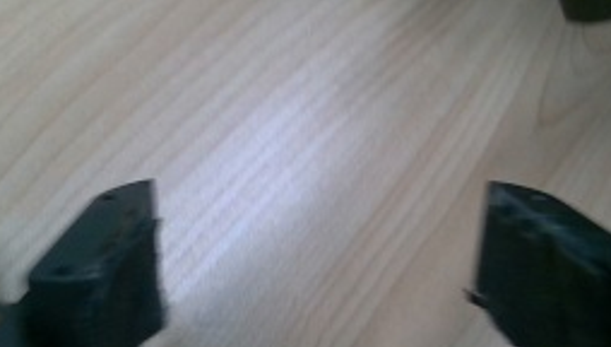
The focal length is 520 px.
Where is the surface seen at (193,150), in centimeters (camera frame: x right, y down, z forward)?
(-3.3, -0.7, 15.3)

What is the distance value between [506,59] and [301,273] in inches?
4.48

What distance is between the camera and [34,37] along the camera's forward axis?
16.2cm

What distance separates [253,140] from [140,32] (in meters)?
0.055

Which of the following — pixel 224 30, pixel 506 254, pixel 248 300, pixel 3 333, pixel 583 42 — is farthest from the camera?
pixel 583 42

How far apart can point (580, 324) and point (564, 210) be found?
0.84 inches

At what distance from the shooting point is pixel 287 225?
0.480ft

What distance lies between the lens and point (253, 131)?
160 millimetres

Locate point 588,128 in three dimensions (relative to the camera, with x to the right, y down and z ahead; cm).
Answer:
(9.6, -1.5, 18.6)

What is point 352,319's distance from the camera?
136 millimetres

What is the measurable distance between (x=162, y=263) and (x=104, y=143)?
41 mm

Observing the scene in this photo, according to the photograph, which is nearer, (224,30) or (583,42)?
(224,30)

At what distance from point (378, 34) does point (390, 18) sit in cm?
1.0

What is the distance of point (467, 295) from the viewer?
146 millimetres

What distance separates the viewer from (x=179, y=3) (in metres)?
0.180

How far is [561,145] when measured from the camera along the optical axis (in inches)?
7.09

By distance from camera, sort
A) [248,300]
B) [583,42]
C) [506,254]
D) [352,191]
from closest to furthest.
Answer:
1. [506,254]
2. [248,300]
3. [352,191]
4. [583,42]

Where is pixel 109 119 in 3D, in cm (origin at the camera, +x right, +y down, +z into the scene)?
(-5.8, -1.6, 15.2)

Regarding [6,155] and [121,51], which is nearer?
[6,155]

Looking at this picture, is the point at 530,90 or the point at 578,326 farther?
the point at 530,90

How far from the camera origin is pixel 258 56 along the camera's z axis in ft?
0.574

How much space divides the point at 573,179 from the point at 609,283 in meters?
0.114

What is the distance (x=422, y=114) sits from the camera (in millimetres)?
176
